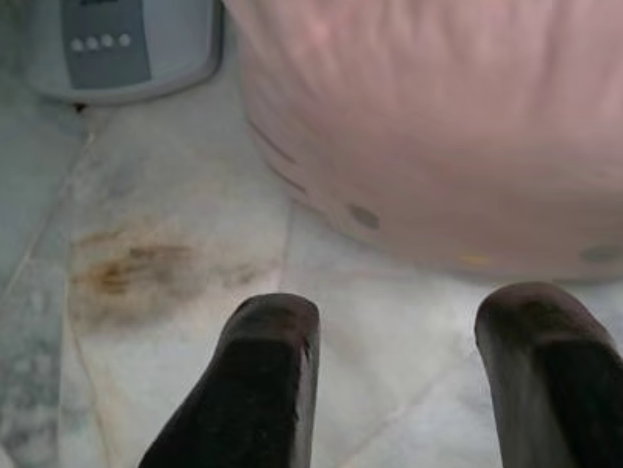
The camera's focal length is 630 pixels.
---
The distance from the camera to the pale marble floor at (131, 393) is 63.5 centimeters.
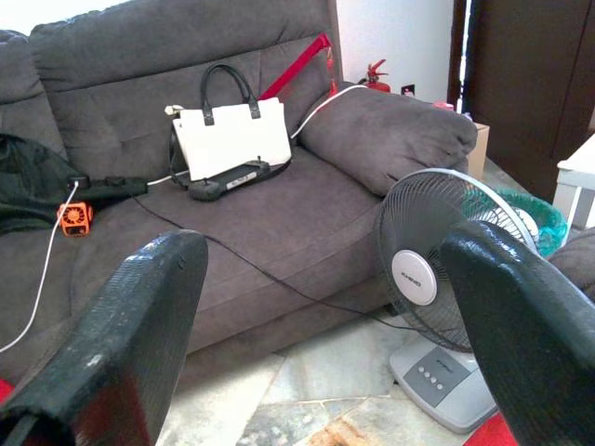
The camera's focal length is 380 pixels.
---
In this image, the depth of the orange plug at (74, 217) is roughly 89.4 centimeters.
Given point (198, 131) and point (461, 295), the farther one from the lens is point (198, 131).
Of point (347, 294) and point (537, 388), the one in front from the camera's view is point (537, 388).
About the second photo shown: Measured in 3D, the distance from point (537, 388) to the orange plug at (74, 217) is 100.4 centimeters.
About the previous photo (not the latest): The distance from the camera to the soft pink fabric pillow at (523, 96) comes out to 36.2 centimeters.
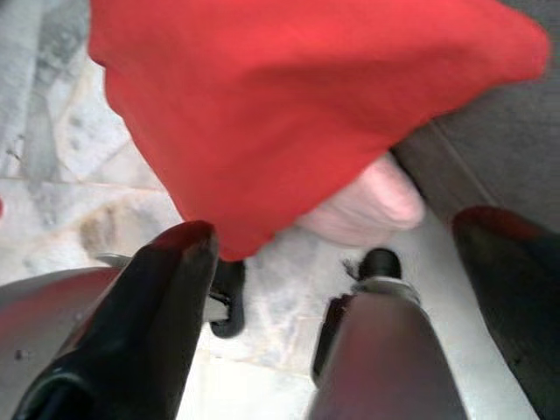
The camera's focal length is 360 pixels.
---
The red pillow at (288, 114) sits 23.0 centimeters from the camera.
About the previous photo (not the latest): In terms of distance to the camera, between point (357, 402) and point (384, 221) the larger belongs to point (357, 402).
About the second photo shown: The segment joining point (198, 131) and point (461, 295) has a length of 94.0 centimeters.
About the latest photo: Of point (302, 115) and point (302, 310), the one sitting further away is point (302, 310).
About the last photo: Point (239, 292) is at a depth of 62.4 centimeters.
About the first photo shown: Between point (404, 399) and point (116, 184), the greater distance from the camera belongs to point (116, 184).
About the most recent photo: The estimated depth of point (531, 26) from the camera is 18.4 centimeters.
